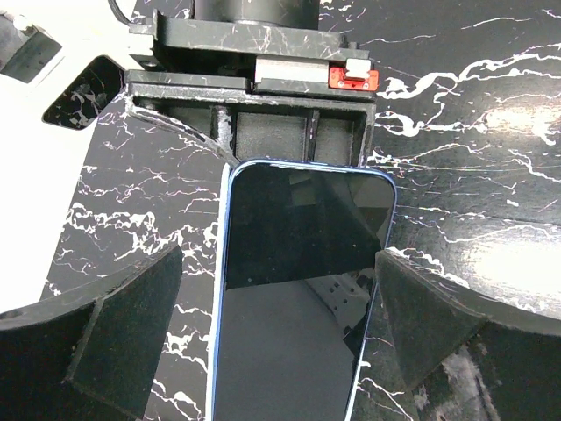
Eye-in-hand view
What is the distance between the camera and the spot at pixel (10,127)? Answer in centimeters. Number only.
48.6
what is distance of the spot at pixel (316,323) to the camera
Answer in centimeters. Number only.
15.6
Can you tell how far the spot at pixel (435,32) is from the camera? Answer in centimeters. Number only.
32.9
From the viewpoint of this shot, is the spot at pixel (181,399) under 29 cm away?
No
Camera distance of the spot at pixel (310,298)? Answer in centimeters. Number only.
15.3
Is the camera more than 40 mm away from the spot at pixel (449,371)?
Yes
